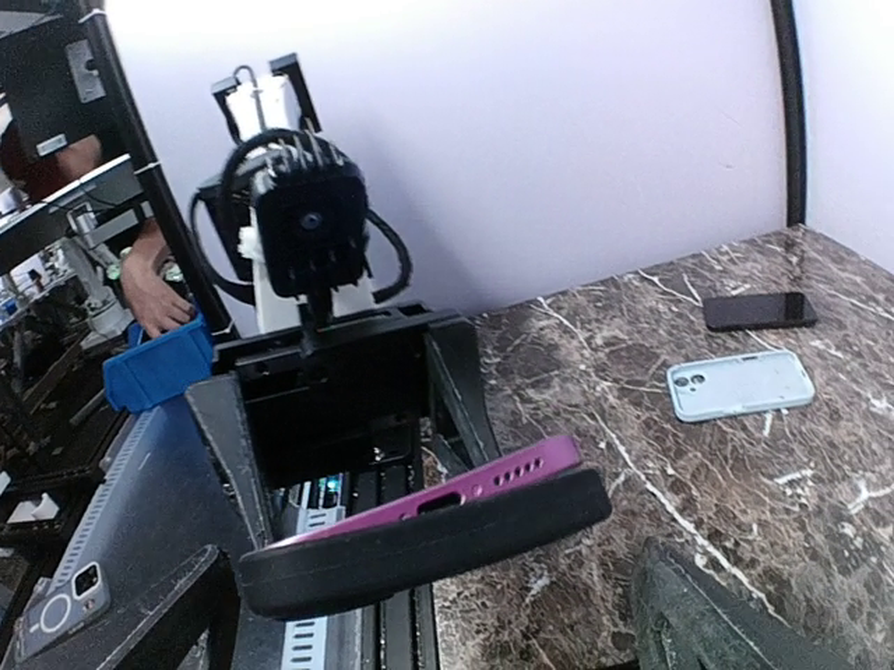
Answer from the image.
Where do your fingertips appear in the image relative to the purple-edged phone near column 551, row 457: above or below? In the image, the fingertips are below the purple-edged phone near column 551, row 457.
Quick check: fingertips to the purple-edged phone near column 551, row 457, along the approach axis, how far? Looks like 1.6 cm.
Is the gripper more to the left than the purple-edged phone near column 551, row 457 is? Yes
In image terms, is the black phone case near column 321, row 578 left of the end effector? Yes
